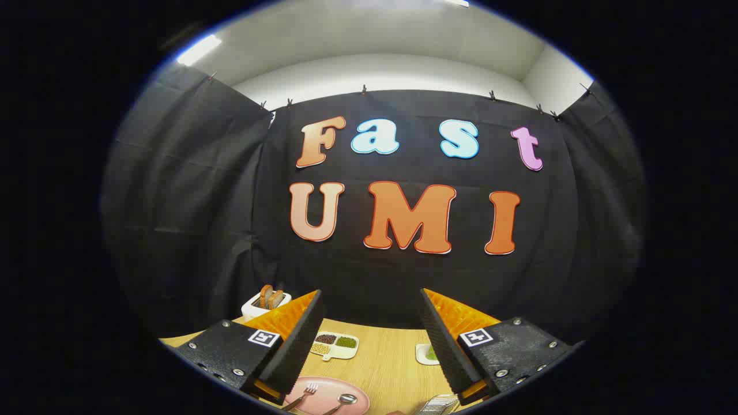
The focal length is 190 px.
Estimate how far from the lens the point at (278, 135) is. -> 91.9 cm
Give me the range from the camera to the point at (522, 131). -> 62.0 cm
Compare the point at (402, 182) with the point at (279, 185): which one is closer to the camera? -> the point at (402, 182)
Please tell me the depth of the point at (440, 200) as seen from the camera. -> 72.3 cm
